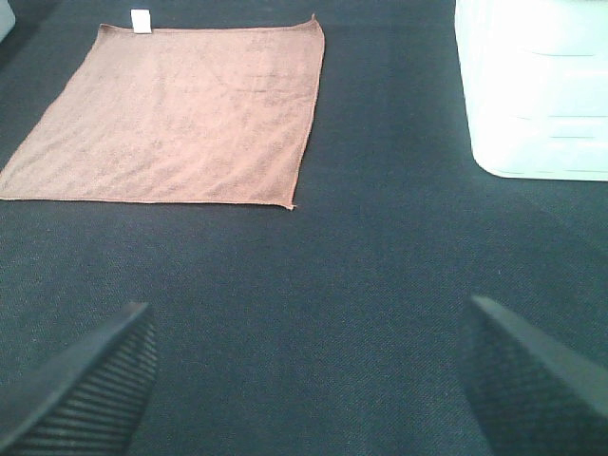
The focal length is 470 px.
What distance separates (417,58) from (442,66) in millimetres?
35

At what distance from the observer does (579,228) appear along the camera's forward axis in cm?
43.0

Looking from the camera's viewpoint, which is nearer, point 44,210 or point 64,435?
point 64,435

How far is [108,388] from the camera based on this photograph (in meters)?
0.093

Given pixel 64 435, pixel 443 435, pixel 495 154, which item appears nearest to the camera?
pixel 64 435

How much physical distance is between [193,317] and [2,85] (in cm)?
46.0

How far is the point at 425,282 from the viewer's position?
15.91 inches

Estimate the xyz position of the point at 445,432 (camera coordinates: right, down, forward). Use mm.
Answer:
(96, 152, 329)

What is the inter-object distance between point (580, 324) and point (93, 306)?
39.6 cm

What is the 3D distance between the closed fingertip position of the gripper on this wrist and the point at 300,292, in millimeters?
288

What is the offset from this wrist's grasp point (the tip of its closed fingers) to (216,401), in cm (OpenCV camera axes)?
(-6.5, 10.9, 23.2)

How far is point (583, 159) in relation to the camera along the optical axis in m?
0.442

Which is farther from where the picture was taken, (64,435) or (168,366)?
(168,366)

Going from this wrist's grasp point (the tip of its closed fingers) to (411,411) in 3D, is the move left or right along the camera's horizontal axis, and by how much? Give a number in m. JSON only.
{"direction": "right", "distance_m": 0.076}

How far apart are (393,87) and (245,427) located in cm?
41.3

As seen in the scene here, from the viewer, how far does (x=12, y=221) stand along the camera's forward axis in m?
0.477

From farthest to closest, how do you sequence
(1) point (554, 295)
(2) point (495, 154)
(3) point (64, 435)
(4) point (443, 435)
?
(2) point (495, 154) > (1) point (554, 295) > (4) point (443, 435) > (3) point (64, 435)

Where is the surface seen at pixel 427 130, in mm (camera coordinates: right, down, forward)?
(136, -89, 526)

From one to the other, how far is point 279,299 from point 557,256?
24.1 centimetres

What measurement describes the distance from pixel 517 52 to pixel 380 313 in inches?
9.37

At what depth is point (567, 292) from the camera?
390 mm

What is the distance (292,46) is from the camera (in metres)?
0.646

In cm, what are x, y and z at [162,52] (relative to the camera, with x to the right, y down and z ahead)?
(-19.3, -21.7, 65.3)

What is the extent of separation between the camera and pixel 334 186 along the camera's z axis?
481 millimetres

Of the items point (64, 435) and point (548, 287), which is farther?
point (548, 287)

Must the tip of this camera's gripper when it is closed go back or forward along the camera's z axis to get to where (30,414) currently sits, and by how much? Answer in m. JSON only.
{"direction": "back", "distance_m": 0.049}

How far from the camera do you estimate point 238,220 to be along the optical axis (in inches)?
18.12
